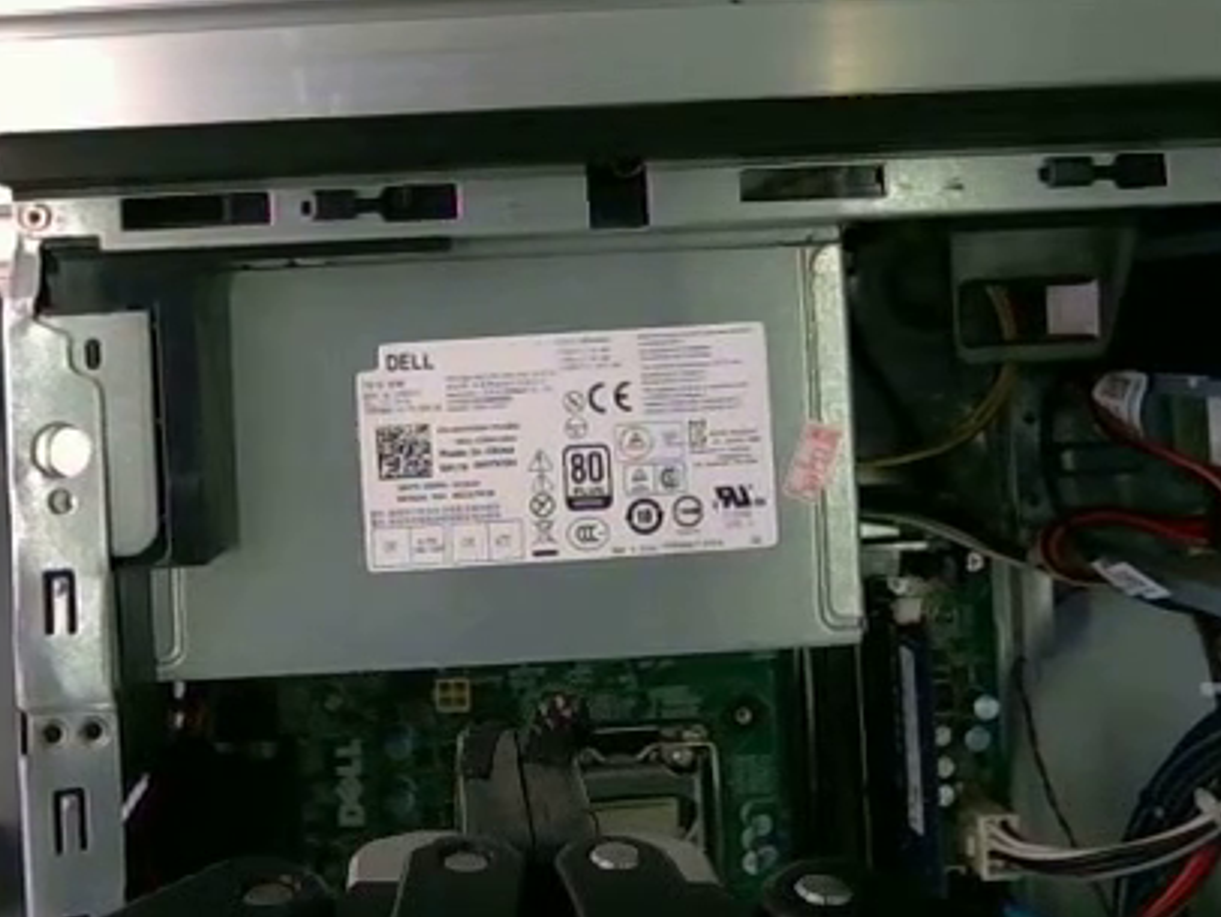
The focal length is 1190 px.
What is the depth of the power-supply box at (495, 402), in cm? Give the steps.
True size ~ 7.4 cm
Edge pixels: (488, 259), (508, 658)
Apparent size = sqrt((508 - 488)**2 + (658 - 259)**2) = 400 px
Depth = focal length * true size / apparent size = 1190 * 7.4 / 400 = 22.0 cm
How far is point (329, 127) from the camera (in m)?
0.21
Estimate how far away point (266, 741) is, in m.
0.35
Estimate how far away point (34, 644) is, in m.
0.21
